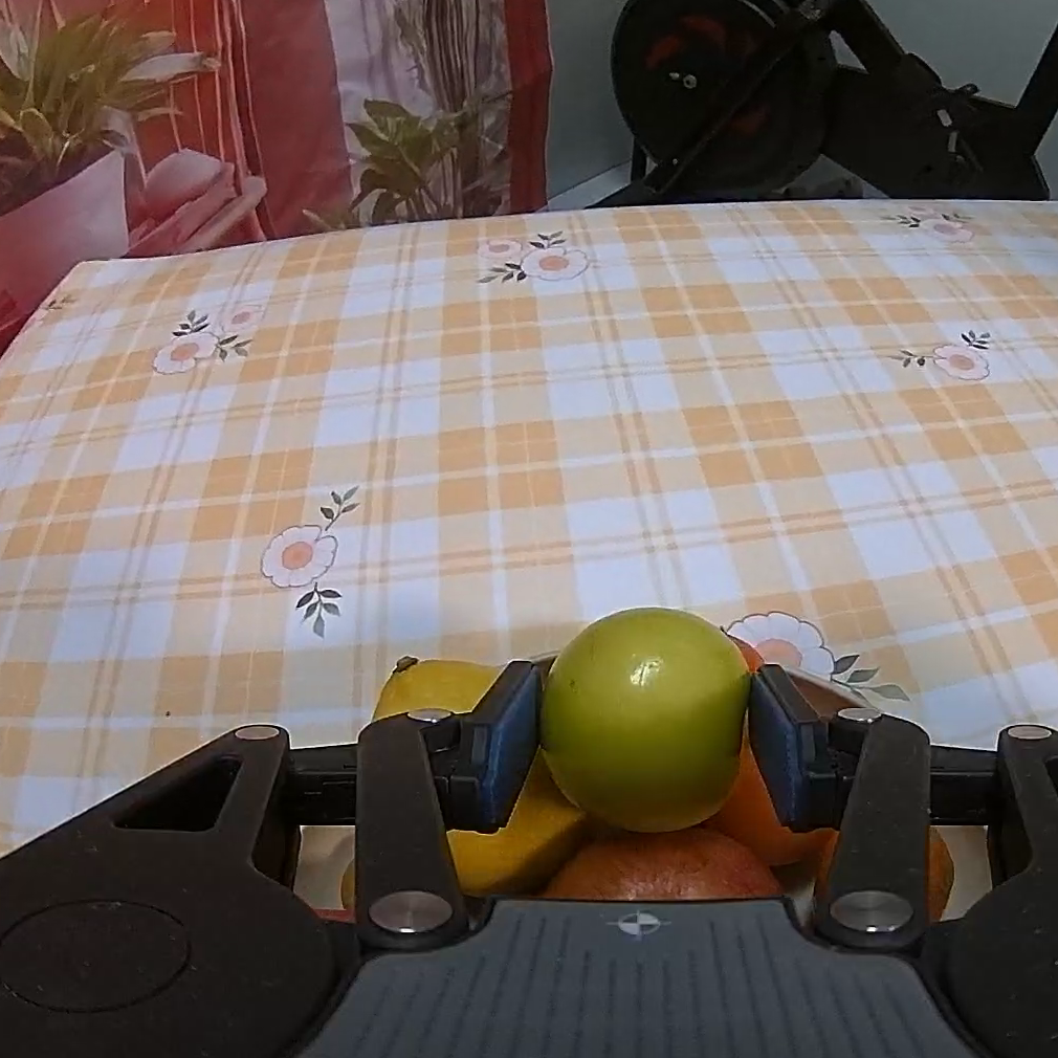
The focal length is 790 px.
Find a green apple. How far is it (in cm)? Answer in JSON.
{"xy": [647, 691], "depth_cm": 13.4}
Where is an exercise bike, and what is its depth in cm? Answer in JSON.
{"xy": [735, 91], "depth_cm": 126.0}
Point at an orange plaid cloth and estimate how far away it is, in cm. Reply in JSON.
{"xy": [985, 464], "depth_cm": 31.9}
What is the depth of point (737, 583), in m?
0.273
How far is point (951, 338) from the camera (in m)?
0.387
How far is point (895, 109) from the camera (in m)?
1.125
